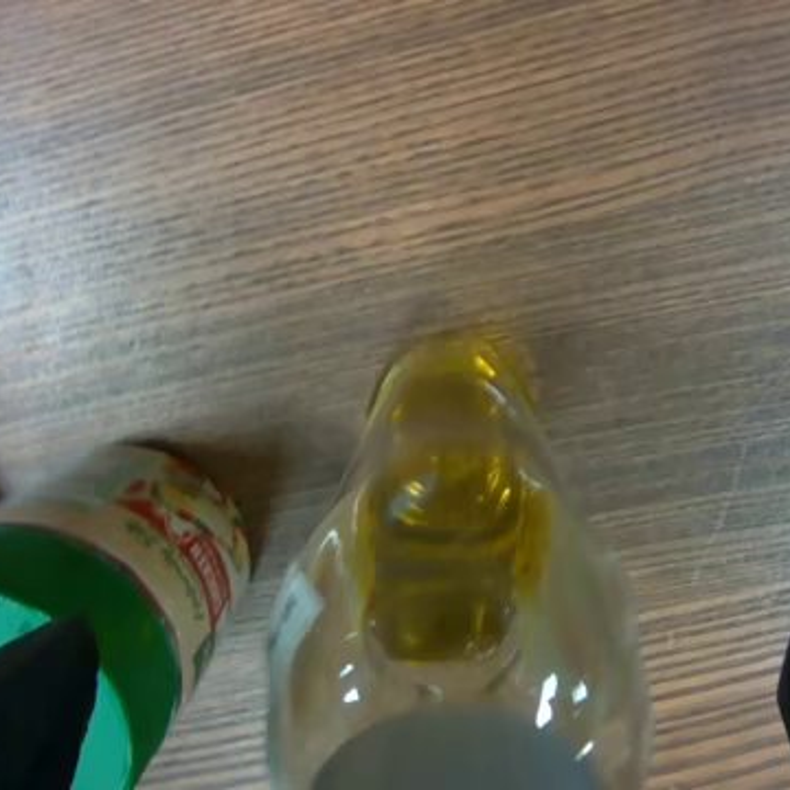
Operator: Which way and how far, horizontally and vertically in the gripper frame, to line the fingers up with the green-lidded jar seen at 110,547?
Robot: left: 7.0 centimeters, down: 2.1 centimeters
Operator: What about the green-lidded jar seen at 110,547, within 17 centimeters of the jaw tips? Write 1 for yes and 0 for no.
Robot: 1
